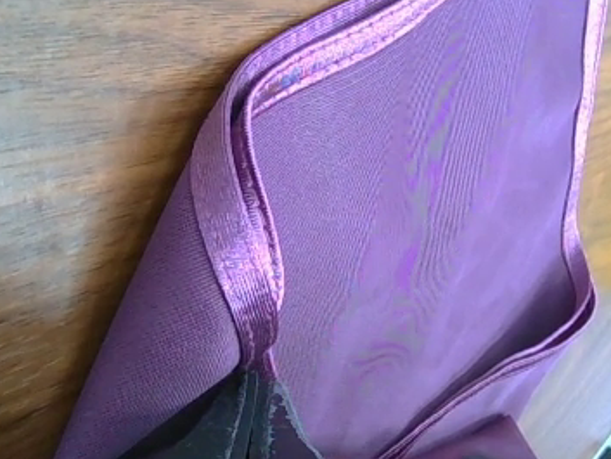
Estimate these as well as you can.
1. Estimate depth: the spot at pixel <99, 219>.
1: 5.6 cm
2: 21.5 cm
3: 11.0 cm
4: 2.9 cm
3
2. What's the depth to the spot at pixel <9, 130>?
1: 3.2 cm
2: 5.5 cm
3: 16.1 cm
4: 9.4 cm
4
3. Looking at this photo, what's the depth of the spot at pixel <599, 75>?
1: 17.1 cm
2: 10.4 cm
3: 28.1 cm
3
